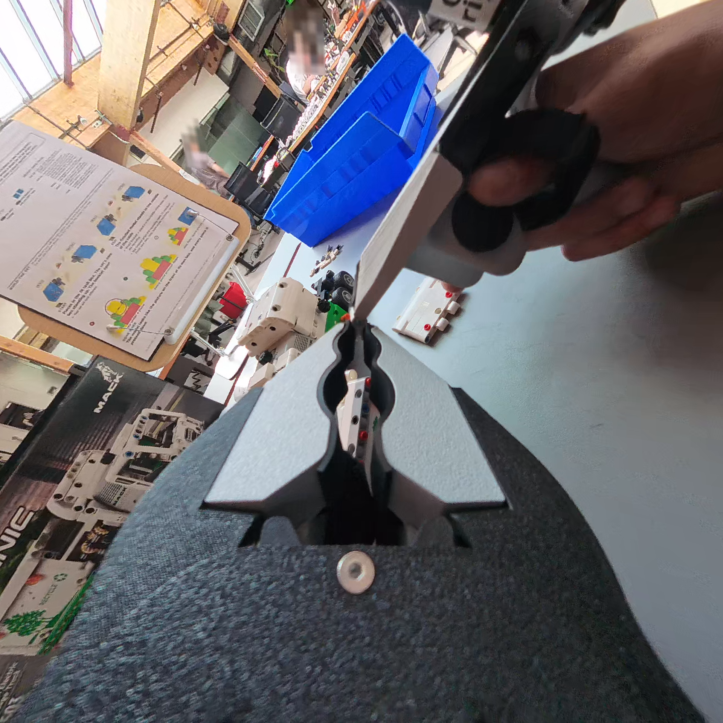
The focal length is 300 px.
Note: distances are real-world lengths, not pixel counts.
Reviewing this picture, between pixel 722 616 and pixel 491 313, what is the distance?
17.2cm

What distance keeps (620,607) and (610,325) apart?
0.156 meters

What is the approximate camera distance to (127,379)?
1.328 ft

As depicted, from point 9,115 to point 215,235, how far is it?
7737 mm

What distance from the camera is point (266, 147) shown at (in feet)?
15.408

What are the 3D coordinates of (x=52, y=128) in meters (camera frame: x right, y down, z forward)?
(-5.090, -3.837, 4.997)

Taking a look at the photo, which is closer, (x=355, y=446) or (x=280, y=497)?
(x=280, y=497)

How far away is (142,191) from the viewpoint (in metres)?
0.529

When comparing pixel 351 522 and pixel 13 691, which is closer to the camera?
pixel 351 522

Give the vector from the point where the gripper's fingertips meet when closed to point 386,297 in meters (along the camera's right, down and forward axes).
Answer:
(0.028, -0.055, 0.177)

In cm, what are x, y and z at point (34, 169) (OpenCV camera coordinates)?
(-55.6, -32.6, 51.5)

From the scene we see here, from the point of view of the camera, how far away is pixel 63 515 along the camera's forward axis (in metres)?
0.335

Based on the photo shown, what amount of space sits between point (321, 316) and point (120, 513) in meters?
0.347

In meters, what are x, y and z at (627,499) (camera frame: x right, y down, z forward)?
(0.111, 0.057, 0.126)

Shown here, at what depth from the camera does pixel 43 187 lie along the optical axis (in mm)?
508

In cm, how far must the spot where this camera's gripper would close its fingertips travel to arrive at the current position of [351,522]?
8.9

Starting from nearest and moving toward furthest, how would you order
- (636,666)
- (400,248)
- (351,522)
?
1. (636,666)
2. (351,522)
3. (400,248)

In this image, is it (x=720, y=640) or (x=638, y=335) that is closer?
(x=720, y=640)

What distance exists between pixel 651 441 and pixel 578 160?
11.7 centimetres

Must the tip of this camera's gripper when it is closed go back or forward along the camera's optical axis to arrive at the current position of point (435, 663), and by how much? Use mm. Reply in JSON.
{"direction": "back", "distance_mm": 112}

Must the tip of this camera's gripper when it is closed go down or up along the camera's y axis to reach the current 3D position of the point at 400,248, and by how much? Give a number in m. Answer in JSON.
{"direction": "up", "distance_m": 0.029}

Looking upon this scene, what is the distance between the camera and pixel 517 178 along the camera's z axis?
0.364 feet

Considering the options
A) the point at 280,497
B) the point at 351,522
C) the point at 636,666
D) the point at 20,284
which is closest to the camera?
the point at 636,666

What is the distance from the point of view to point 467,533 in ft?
0.195

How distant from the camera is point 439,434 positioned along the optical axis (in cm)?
8.0

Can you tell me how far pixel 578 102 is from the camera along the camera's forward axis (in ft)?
0.381

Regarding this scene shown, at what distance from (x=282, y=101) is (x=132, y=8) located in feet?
10.380
